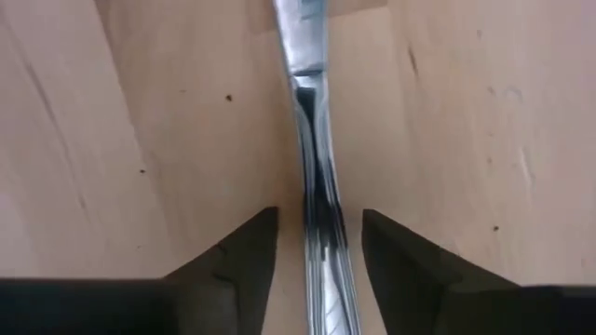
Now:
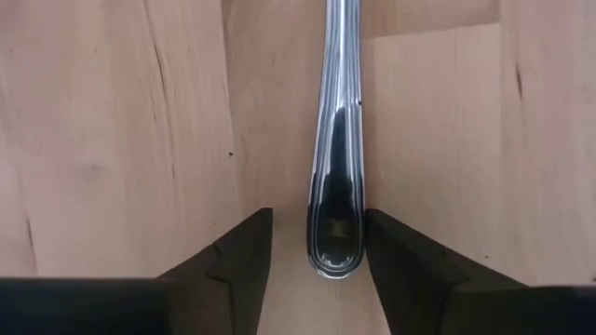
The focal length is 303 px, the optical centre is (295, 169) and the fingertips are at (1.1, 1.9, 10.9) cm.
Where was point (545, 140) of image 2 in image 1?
[442, 114]
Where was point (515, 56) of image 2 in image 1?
[407, 39]
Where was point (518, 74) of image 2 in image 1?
[411, 55]
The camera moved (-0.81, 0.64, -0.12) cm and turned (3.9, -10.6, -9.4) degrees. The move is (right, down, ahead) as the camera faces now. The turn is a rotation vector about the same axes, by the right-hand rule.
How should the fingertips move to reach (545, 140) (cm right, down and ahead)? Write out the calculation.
Match in image 1: (442, 114)
Lens distortion: small, but the parallax is too slight for a reliable depth
Depth by eye ≈ 9.3 cm
Right of the camera ≈ 7.8 cm
Down from the camera ≈ -0.9 cm
From the fingertips = (right, down, depth) − fingertips = (7.8, -0.9, 9.3) − (1.1, 1.9, 10.9) = (6.7, -2.8, -1.6) cm
Would the fingertips close on that exact spot? no
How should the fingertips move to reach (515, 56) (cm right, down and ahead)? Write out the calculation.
Match in image 1: (407, 39)
Lens distortion: small, but the parallax is too slight for a reliable depth
Depth by eye ≈ 9.1 cm
Right of the camera = (x − centre x) × depth / focal length = (515 − 295) × 9.1 / 303 = 6.6 cm
Down from the camera = (y − centre y) × depth / focal length = (56 − 169) × 9.1 / 303 = -3.4 cm
From the fingertips = (right, down, depth) − fingertips = (6.6, -3.4, 9.1) − (1.1, 1.9, 10.9) = (5.5, -5.3, -1.8) cm
Would the fingertips close on that exact spot? no
